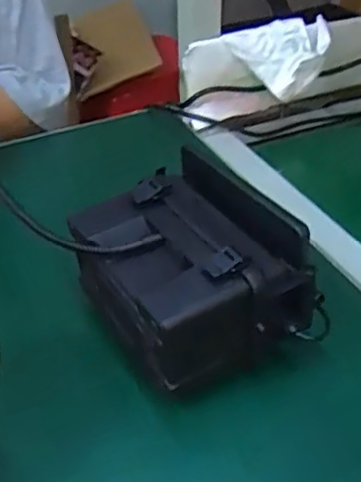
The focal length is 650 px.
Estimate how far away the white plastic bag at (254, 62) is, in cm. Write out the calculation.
Edge pixels: (185, 86), (330, 45)
Real size: about 20.0 cm
Size in pixels = sqrt((330 - 185)^2 + (86 - 45)^2) = 151 px
Depth = focal length * real size / size in pixels = 650 * 20.0 / 151 = 86.1 cm
